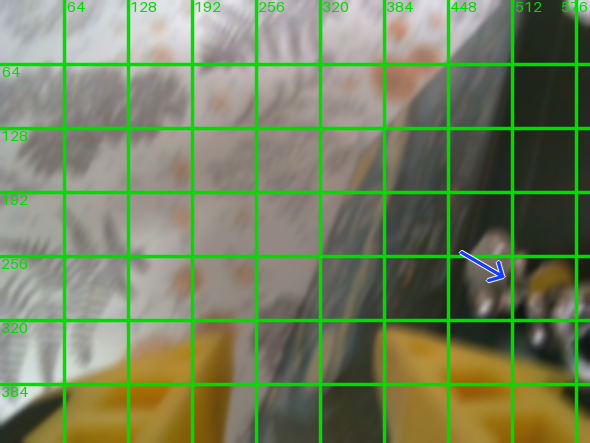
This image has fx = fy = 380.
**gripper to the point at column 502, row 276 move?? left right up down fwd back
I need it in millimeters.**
Right by 49 mm / up by 12 mm / forward by 13 mm

